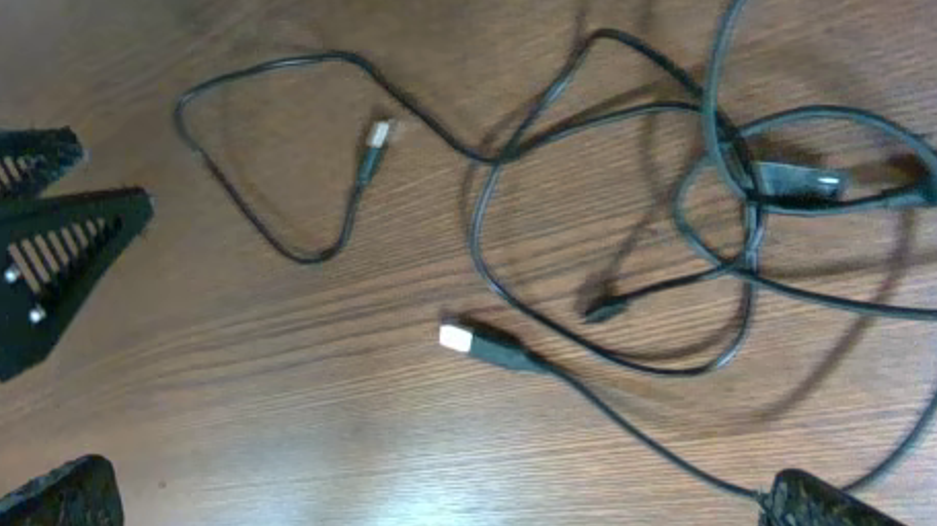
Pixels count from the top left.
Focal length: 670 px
> How far is the small plug @ (479, 340) from where the picture was taken? Round it.
31 centimetres
> Before grasping the small plug @ (479, 340), does the gripper need to go left? Answer yes or no.
no
